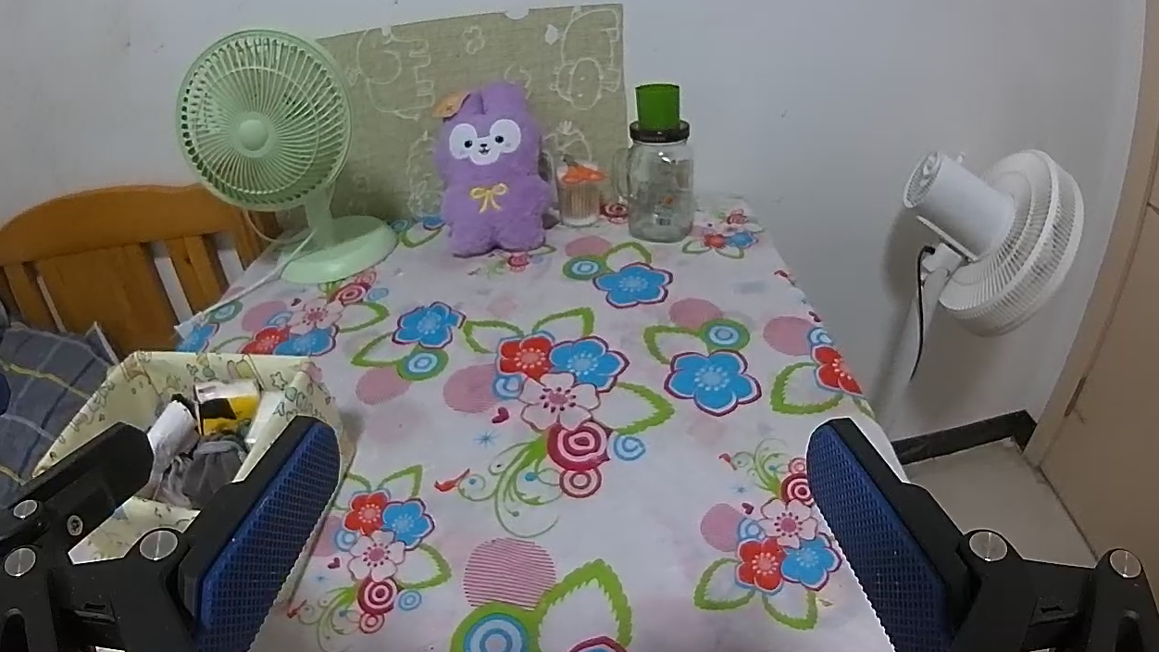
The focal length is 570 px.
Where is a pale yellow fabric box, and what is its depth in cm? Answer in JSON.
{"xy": [205, 421], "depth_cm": 33.4}
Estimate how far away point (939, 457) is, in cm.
116.6
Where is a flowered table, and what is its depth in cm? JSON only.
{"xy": [576, 394], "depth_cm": 46.8}
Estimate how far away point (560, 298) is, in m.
0.608
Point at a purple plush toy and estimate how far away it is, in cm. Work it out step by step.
Location: (492, 171)
Edges: (442, 176), (540, 163)
Apparent size = √((540 - 442)² + (176 - 163)²) = 99 px
Actual size ≈ 12.6 cm
Distance from the camera = focal length · actual size / apparent size = 570 · 12.6 / 99 = 72.5 cm
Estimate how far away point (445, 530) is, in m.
0.351
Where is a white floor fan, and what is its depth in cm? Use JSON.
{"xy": [991, 236], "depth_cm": 64.1}
